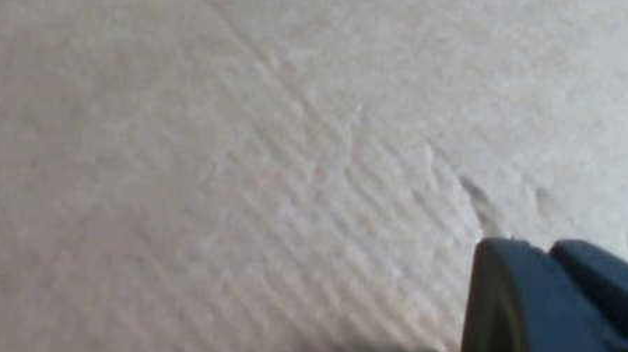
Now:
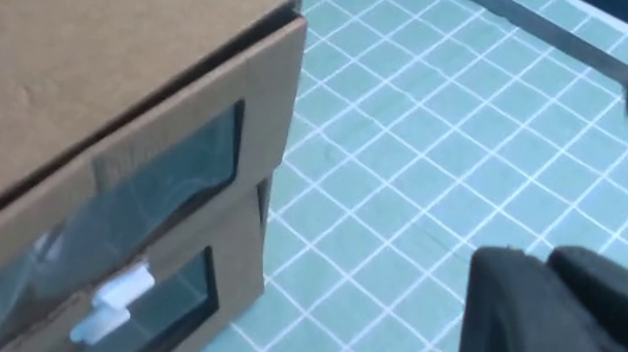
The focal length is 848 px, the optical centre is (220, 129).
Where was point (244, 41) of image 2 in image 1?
out of view
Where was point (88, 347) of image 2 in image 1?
out of view
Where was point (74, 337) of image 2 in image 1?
out of view
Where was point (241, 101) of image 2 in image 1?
out of view
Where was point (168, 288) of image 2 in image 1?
out of view
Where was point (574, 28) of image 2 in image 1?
out of view
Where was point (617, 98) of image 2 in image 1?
out of view
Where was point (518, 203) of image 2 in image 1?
out of view
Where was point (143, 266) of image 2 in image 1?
out of view
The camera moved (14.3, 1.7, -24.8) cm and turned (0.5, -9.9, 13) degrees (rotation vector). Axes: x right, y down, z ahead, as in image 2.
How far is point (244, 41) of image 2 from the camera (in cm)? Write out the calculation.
In image 1: out of view, so can't triangulate
Depth by eye: about 41.0 cm
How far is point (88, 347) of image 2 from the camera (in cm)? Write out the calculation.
In image 1: out of view, so can't triangulate
Depth by eye: about 48.9 cm
